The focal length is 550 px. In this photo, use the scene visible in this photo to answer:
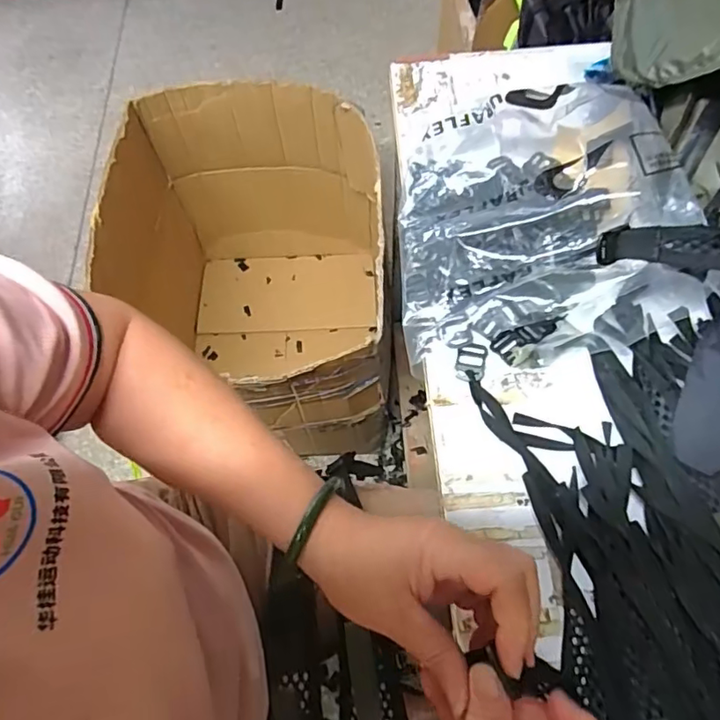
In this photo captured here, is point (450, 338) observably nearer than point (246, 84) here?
Yes

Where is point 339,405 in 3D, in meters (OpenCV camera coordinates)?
(-0.035, 0.077, 0.942)

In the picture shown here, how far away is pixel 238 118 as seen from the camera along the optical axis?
3.459 ft

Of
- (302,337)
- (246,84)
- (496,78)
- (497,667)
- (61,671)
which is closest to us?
(61,671)

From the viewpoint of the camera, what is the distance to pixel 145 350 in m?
0.355

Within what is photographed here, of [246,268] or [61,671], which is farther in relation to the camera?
[246,268]

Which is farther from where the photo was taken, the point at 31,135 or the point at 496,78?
the point at 31,135

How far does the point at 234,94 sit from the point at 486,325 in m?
0.745

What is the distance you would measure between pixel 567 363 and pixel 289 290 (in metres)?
0.981

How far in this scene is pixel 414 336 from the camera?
510mm

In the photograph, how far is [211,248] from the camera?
140.0 centimetres

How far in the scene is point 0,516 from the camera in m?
0.212

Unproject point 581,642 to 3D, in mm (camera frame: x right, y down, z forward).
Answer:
(160, 204, 400)

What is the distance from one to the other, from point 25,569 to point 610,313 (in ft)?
1.538

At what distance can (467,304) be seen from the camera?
1.664ft

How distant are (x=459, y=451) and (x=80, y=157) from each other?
1597 mm

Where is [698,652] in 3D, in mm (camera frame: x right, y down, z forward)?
(224, 193, 366)

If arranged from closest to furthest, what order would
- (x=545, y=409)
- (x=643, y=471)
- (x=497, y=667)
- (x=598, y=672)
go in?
1. (x=497, y=667)
2. (x=598, y=672)
3. (x=643, y=471)
4. (x=545, y=409)

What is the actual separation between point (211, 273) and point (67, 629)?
4.132 ft

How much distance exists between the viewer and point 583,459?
17.72 inches

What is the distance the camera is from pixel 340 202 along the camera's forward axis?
1275 millimetres

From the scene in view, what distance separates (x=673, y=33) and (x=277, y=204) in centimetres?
94.5

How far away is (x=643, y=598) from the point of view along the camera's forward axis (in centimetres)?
39.2
